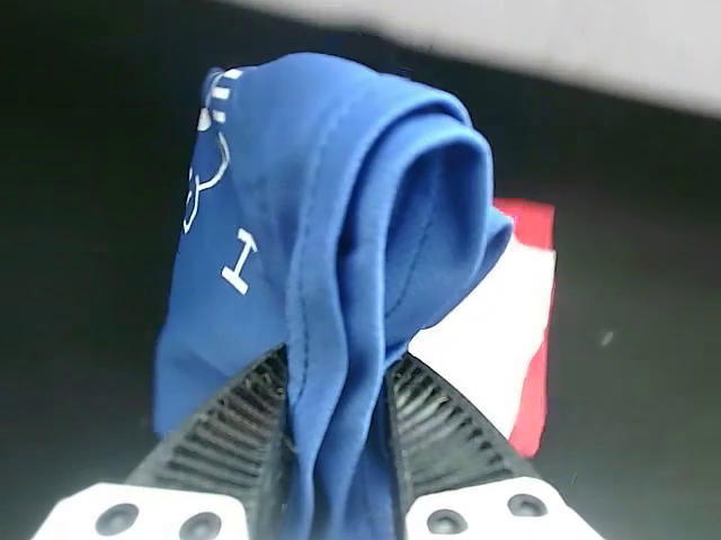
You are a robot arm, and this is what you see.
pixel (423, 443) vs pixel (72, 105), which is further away pixel (72, 105)
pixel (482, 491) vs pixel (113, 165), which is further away pixel (113, 165)
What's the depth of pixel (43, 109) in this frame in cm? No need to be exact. approximately 32 cm
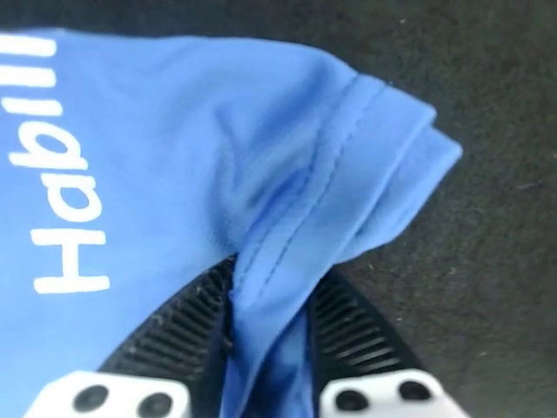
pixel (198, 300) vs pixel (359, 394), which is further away pixel (198, 300)
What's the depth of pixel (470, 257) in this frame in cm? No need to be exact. approximately 12 cm
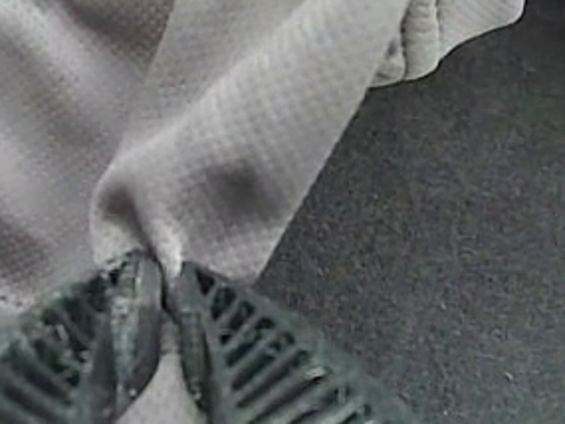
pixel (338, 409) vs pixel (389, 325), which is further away pixel (389, 325)
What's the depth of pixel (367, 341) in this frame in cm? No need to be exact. approximately 22 cm
